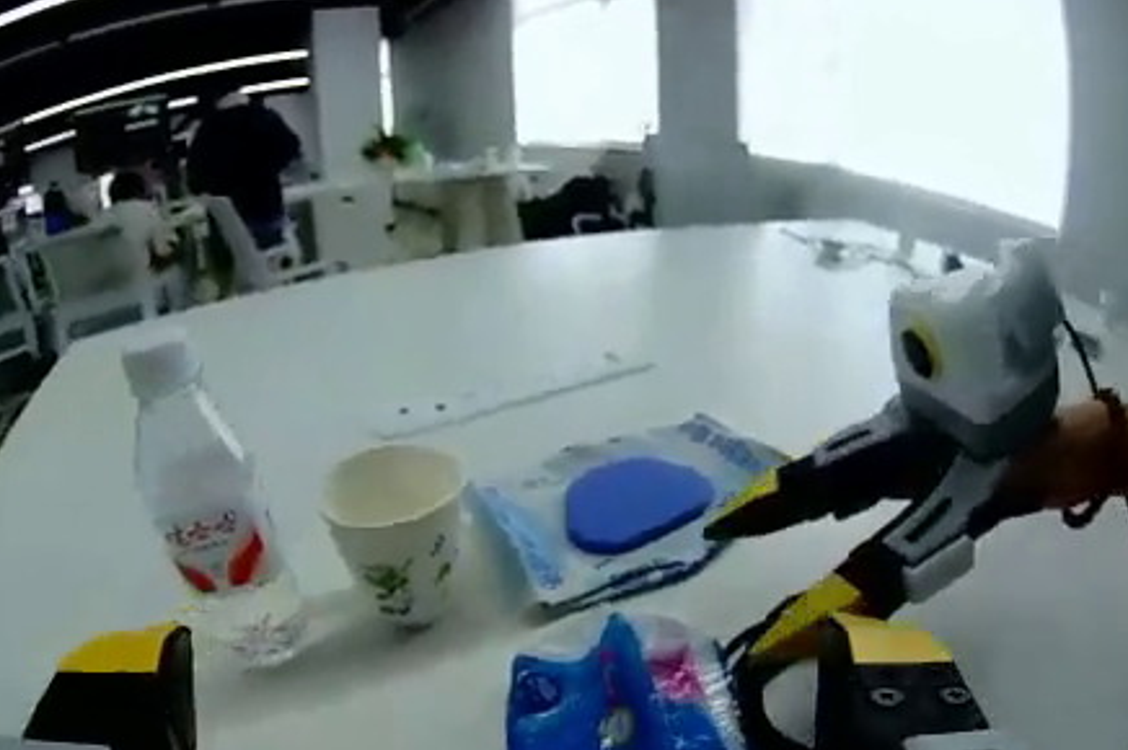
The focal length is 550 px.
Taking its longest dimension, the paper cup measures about 8.8 centimeters.
